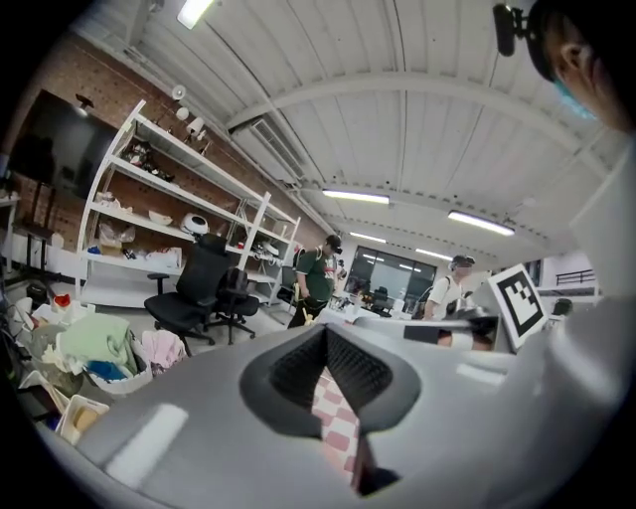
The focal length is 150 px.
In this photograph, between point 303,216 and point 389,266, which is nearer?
point 303,216

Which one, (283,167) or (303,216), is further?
(303,216)

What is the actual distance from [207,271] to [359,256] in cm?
486.9

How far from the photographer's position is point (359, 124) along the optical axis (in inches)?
55.84

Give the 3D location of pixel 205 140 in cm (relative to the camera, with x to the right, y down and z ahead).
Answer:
(-137.7, -133.1, 124.1)

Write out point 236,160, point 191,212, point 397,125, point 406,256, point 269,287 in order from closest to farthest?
1. point 397,125
2. point 191,212
3. point 236,160
4. point 269,287
5. point 406,256

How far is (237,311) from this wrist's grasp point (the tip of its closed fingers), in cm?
176.5

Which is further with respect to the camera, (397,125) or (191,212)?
(191,212)

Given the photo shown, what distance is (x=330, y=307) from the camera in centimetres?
156.9

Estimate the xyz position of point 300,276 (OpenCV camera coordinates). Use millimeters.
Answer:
(-243, 266, 1667)

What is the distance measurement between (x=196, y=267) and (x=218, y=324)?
2.453 feet

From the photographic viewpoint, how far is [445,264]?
4465 millimetres

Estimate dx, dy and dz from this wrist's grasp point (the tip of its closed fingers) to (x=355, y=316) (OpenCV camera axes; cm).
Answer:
(35.2, 63.5, 142.4)

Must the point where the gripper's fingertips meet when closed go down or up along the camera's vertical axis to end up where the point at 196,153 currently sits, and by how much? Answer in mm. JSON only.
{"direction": "up", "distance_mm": 1105}

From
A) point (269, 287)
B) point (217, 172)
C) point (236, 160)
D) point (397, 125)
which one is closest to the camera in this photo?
point (397, 125)

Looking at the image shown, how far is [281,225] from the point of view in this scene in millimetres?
3255

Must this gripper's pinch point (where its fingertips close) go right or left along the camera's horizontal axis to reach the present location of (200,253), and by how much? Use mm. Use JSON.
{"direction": "left", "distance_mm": 1285}

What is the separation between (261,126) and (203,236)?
1567mm

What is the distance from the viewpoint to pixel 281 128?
69.43 inches

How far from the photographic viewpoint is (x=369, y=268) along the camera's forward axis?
5.223 metres

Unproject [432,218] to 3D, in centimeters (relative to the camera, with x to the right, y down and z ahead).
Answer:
(243.2, -77.6, 281.2)

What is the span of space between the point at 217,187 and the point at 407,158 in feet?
9.267

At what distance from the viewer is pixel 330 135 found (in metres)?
1.727

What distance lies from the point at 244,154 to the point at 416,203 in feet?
9.821

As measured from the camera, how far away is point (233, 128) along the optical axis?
1702 mm

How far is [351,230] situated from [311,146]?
3.315 m

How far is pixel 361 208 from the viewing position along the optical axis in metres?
3.667
